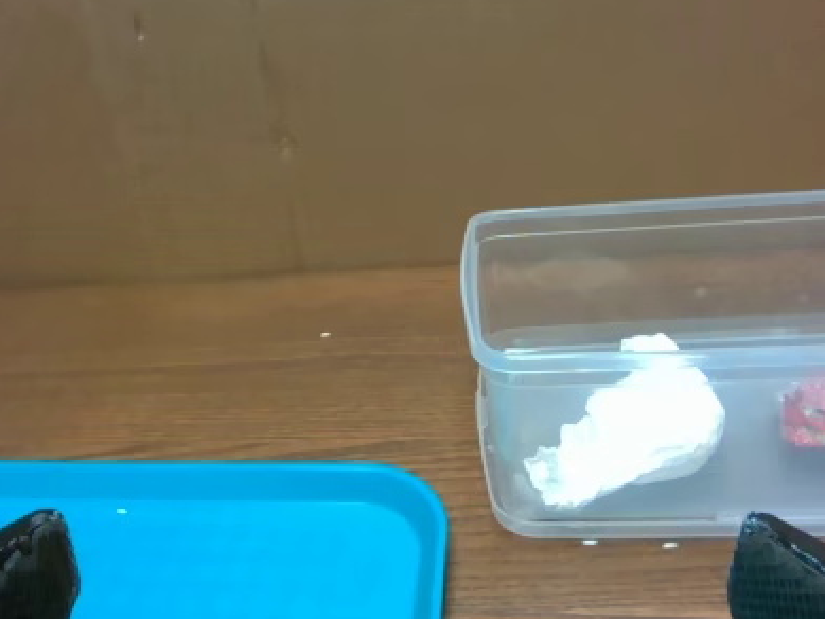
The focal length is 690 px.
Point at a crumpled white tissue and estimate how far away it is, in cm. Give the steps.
Pixel: (628, 433)
Edges: (534, 489), (713, 396)
Span in the image = √((713 − 534)² + (489 − 396)²) = 202 px
Real span ≈ 9.0 cm
Distance = focal length × real span / span in the image = 690 × 9.0 / 202 = 30.7 cm
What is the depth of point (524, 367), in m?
0.279
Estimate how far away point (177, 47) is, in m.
0.562
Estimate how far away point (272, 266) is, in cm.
65.0
